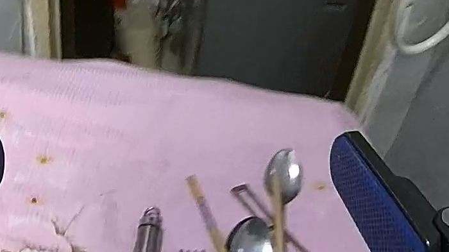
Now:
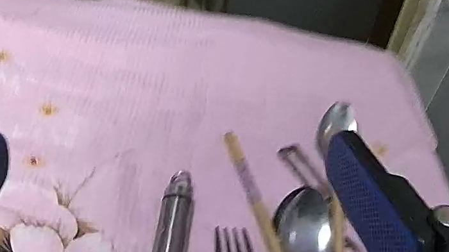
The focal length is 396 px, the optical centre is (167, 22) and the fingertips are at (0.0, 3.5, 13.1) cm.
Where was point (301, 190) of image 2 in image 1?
[249, 219]
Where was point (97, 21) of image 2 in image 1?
[80, 84]
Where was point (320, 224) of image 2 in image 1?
[263, 246]
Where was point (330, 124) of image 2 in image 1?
[275, 167]
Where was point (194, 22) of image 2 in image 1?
[163, 83]
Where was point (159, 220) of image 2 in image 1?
[135, 244]
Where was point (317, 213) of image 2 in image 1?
[261, 237]
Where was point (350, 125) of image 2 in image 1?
[292, 168]
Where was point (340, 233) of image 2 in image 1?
out of view
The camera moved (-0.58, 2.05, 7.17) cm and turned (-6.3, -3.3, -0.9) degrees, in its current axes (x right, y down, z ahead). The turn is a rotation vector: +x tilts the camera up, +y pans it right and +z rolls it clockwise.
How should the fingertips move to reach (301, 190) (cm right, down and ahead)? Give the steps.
Match in image 1: (249, 219)
Lens distortion: too large to triangulate
Estimated depth ≈ 22.9 cm
Right of the camera ≈ 8.7 cm
Down from the camera ≈ 10.9 cm
Offset = (right, down, depth) - fingertips = (8.7, 10.9, 22.9) - (0.0, 3.5, 13.1) = (8.7, 7.4, 9.8) cm
If I closed now, would that point be between the fingertips? no
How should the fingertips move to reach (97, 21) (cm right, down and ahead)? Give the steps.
Match in image 1: (80, 84)
Lens distortion: too large to triangulate
Estimated depth ≈ 38.1 cm
Right of the camera ≈ -6.9 cm
Down from the camera ≈ -0.1 cm
Offset = (right, down, depth) - fingertips = (-6.9, -0.1, 38.1) - (0.0, 3.5, 13.1) = (-6.9, -3.6, 25.0) cm
If I closed now, would that point be between the fingertips? no
